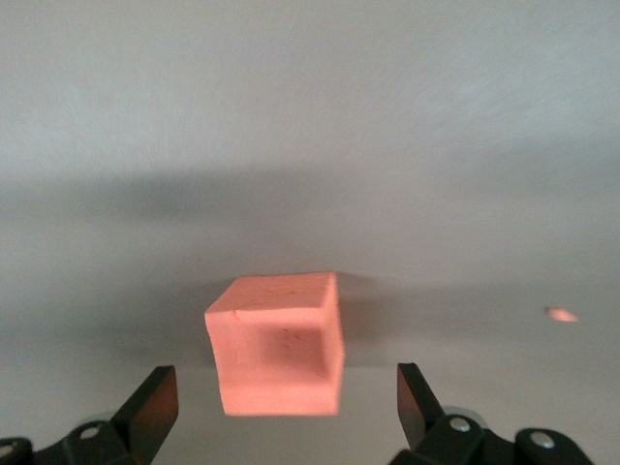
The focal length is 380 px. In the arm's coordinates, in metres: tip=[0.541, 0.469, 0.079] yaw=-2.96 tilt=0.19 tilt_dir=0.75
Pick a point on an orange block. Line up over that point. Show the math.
Orange block: pixel (276, 343)
Spot straight below the gripper: (293, 355)
Gap right in the image ≈ -0.008 m
Gap up in the image ≈ 0.006 m
Image right, in the arm's axes = (cos(yaw), sin(yaw)) = (cos(-2.96), sin(-2.96)) = (-0.984, -0.181)
Image up, in the arm's axes = (-sin(yaw), cos(yaw)) = (0.181, -0.984)
Move = gap right × image right + gap up × image up = -0.008 × (-0.984, -0.181) + 0.006 × (0.181, -0.984) = (0.009, -0.004) m
Target = tip + move = (0.541, 0.469) + (0.009, -0.004) = (0.550, 0.465) m
Length of the move = √(0.009² + (-0.004)²) = 0.010 m
Already lined up (within 0.02 m)? 0.010 < 0.02, so yes
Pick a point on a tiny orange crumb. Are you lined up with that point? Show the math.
Tiny orange crumb: pixel (562, 315)
Spot straight below the gripper: (293, 355)
Gap right in the image ≈ 0.149 m
Gap up in the image ≈ -0.003 m
Image right, in the arm's axes = (cos(yaw), sin(yaw)) = (cos(-2.96), sin(-2.96)) = (-0.984, -0.181)
Image up, in the arm's axes = (-sin(yaw), cos(yaw)) = (0.181, -0.984)
Move = gap right × image right + gap up × image up = 0.149 × (-0.984, -0.181) + (-0.003) × (0.181, -0.984) = (-0.147, -0.024) m
Target = tip + move = (0.541, 0.469) + (-0.147, -0.024) = (0.394, 0.445) m
Length of the move = √((-0.147)² + (-0.024)²) = 0.149 m
Lined up (within 0.02 m)? 0.149 ≥ 0.02, so no
